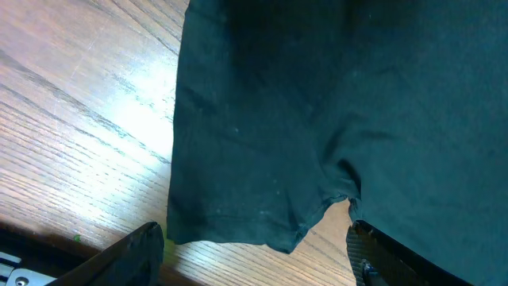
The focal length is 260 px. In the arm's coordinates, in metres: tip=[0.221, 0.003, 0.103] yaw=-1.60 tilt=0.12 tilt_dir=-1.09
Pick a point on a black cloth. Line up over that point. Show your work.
Black cloth: at (343, 94)
Where the gripper would land: (238, 129)
Error right in the picture ≈ 0.080 m
Error up in the picture ≈ 0.027 m
Picture right, in the arm's axes = (cos(yaw), sin(yaw)) = (cos(-1.60), sin(-1.60)) = (-0.029, -1.000)
Picture up, in the arm's axes = (-sin(yaw), cos(yaw)) = (1.000, -0.029)
Move = error right × picture right + error up × picture up = 0.080 × (-0.029, -1.000) + 0.027 × (1.000, -0.029) = (0.025, -0.081) m
New position = tip + move = (0.221, 0.003) + (0.025, -0.081) = (0.246, -0.078) m
Length of the move = √(0.025² + (-0.081)²) = 0.085 m
Lined up already (within 0.02 m)? 0.085 ≥ 0.02, so no
